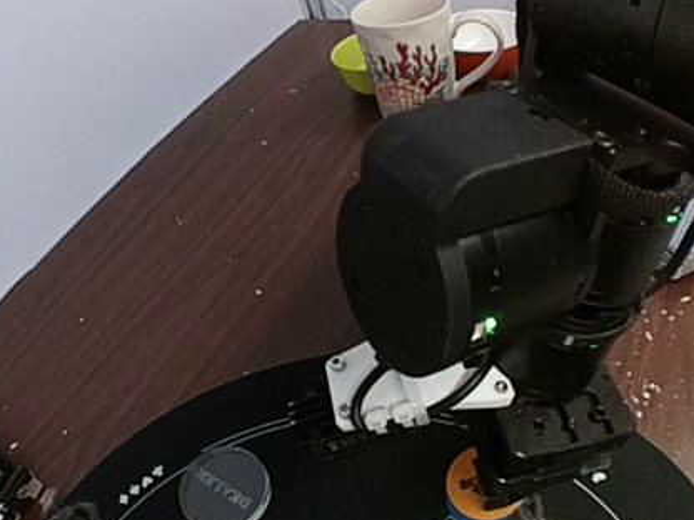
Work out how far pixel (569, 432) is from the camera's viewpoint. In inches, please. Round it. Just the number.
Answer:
9
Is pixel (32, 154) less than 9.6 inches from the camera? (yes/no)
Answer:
no
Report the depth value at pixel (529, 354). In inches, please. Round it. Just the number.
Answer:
8
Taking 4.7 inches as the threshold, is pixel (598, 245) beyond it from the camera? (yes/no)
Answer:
yes
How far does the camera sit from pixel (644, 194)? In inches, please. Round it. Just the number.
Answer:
5
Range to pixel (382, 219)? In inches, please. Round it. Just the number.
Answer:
6
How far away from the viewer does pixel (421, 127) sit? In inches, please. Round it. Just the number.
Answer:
5
